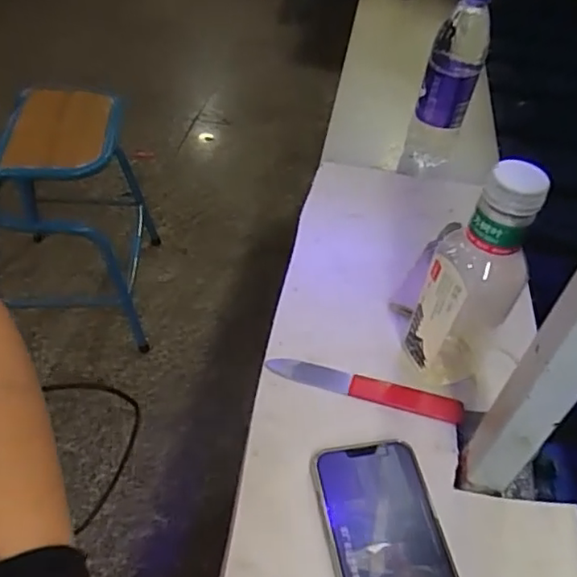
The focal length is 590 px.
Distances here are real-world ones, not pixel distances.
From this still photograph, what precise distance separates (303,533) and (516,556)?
0.151 m

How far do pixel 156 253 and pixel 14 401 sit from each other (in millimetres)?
1279

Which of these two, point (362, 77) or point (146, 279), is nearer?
point (362, 77)

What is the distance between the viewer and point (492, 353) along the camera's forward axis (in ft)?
1.848

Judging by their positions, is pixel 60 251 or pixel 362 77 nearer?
pixel 362 77

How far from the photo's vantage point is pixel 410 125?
2.560ft

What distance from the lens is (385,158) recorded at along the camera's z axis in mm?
789

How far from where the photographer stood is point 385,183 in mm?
722

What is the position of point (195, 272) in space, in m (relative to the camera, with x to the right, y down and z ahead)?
(-0.245, -0.044, 1.558)

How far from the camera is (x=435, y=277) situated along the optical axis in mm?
472

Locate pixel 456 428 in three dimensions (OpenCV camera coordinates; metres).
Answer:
(0.137, 0.114, 0.496)

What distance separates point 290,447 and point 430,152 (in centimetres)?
46.2

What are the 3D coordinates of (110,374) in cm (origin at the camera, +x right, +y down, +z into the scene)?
(-40.5, 19.4, 134.9)

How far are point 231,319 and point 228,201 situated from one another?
0.457m

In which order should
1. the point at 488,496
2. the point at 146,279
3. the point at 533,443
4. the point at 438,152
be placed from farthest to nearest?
the point at 146,279, the point at 438,152, the point at 488,496, the point at 533,443

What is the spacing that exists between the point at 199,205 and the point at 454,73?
115.4 cm

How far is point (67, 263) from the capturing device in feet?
5.143

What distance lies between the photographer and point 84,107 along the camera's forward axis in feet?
4.282

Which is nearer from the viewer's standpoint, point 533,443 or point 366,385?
point 533,443

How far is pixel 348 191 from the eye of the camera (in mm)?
701

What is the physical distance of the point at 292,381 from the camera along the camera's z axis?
0.520 meters

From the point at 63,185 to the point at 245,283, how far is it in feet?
2.147

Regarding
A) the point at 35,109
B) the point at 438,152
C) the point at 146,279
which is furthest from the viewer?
the point at 146,279
